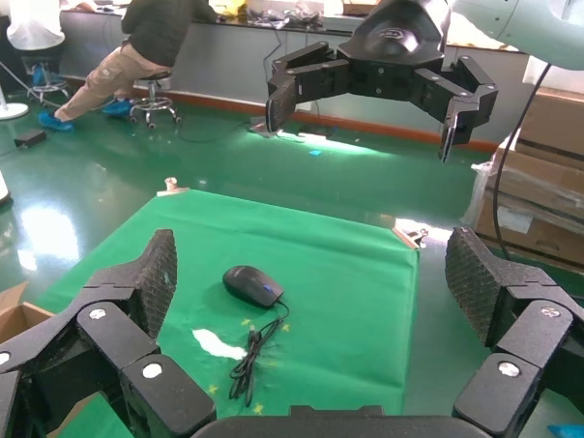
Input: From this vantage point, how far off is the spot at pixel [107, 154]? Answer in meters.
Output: It's 2.877 m away.
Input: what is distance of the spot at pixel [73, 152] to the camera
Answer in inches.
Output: Its depth is about 113.6 in.
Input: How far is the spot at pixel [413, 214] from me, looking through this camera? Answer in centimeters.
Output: 240.9 cm or so.
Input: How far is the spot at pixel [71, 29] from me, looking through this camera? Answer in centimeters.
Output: The depth is 356.1 cm.
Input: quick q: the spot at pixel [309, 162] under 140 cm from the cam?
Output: no
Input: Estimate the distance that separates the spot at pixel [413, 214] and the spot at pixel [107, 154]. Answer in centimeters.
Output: About 206.1 cm apart.
